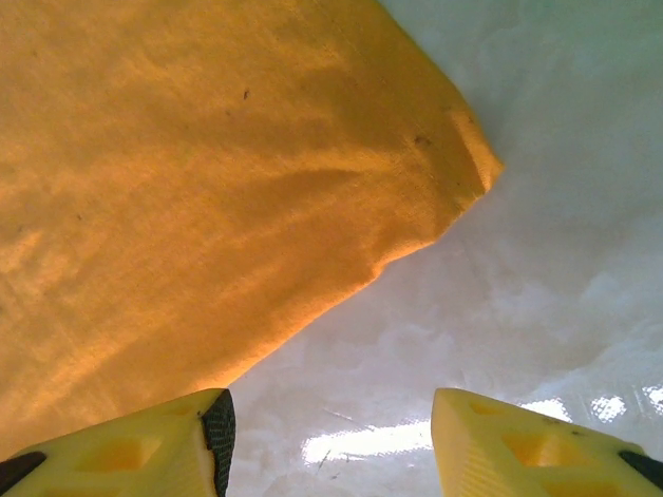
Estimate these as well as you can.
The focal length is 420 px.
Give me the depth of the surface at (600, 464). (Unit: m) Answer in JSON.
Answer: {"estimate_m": 0.060}
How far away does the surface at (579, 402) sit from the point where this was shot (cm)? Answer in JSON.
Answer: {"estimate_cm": 13.0}
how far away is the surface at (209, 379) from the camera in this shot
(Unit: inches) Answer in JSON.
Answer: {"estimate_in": 7.0}
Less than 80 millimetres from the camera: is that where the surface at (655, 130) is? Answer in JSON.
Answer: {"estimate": false}
